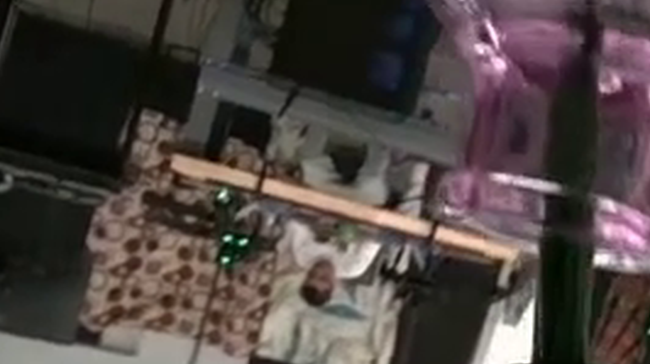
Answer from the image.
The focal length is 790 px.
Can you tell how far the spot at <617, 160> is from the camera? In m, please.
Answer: roughly 0.093 metres
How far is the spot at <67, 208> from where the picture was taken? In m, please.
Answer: roughly 2.790 metres
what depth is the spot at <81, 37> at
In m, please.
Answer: roughly 2.982 metres
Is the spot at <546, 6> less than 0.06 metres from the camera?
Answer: no
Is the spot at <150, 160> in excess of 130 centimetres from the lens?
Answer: yes
